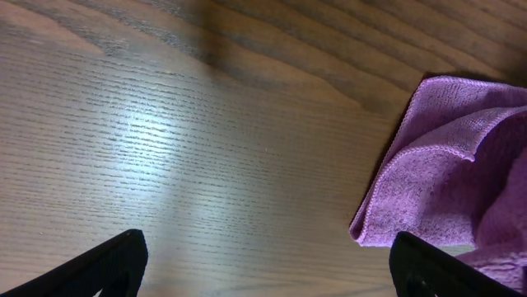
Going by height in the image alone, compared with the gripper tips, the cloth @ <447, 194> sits higher.
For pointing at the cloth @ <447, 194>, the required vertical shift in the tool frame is down.
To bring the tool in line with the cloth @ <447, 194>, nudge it right.
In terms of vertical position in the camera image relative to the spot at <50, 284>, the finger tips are further up.
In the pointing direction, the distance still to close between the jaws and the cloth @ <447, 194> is 0.110 m.
